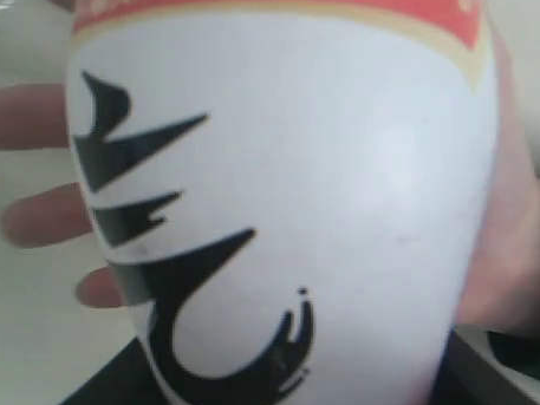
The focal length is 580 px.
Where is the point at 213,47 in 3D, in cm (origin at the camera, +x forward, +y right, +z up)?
(6.4, -0.6, 1.7)

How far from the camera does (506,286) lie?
19.5 cm

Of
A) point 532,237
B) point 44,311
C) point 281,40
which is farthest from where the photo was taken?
point 44,311

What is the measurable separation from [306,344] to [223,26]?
3.8 cm

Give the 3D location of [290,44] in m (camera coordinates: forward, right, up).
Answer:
(0.063, 0.002, 0.017)

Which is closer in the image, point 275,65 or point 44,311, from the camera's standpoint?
point 275,65

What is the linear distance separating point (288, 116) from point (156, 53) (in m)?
0.02

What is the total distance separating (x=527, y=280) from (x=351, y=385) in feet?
0.47

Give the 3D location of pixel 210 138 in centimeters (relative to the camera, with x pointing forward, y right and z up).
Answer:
(6.5, -0.7, 0.7)

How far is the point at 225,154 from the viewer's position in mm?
65

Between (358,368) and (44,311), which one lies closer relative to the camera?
(358,368)

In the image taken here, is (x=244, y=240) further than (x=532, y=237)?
No

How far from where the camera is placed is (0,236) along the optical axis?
24.7 cm

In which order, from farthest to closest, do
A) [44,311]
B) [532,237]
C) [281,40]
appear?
[44,311] > [532,237] > [281,40]

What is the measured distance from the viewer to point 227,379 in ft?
0.24

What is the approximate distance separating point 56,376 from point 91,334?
0.02m

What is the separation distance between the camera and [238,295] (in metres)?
0.07

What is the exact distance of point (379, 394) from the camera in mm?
77

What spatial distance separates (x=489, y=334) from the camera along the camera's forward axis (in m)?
0.25

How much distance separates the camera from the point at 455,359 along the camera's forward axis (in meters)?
0.09

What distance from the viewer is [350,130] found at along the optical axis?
0.213 ft

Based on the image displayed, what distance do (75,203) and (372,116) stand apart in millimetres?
137
